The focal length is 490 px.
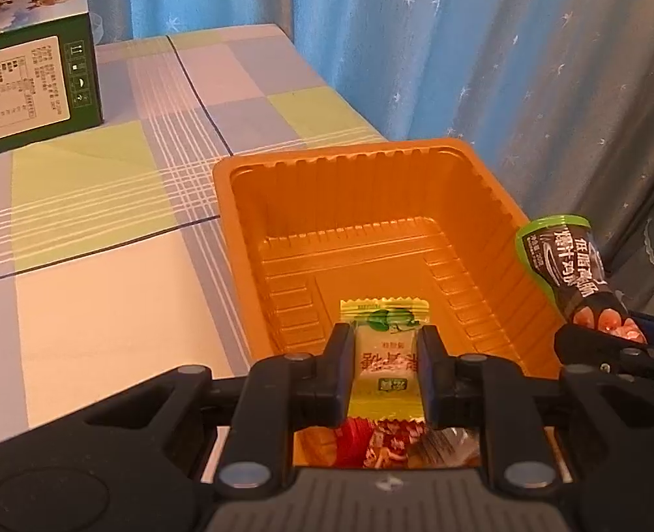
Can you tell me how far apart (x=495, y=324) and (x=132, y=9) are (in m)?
0.694

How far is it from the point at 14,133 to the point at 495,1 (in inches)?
31.71

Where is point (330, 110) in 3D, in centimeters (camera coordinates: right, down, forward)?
(0.2, -17.4, 52.9)

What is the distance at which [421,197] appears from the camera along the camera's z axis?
16.16 inches

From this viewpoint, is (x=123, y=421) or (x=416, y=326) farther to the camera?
(x=416, y=326)

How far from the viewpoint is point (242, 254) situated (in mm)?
292

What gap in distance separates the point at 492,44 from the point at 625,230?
2.270ft

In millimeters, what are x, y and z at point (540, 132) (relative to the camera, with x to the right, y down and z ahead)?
(480, -297, 995)

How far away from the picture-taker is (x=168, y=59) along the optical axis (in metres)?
0.578

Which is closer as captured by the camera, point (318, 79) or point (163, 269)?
point (163, 269)

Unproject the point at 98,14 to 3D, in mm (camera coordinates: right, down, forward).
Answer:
(-346, -350, 586)

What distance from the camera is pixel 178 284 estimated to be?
351 mm

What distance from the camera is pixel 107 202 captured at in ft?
1.297

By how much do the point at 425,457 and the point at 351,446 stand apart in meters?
0.044

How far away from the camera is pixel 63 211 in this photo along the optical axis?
0.383m

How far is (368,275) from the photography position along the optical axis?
37.7 centimetres

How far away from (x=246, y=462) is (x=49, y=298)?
0.325m

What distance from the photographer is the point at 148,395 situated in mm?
89

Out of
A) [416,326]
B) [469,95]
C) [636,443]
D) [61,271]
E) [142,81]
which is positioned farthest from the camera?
[469,95]

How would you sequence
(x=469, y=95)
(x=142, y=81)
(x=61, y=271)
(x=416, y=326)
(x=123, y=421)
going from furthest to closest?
1. (x=469, y=95)
2. (x=142, y=81)
3. (x=61, y=271)
4. (x=416, y=326)
5. (x=123, y=421)

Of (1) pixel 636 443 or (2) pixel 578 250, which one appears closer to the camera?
(1) pixel 636 443

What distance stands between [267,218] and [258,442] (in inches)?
12.28

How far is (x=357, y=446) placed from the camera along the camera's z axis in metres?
0.259
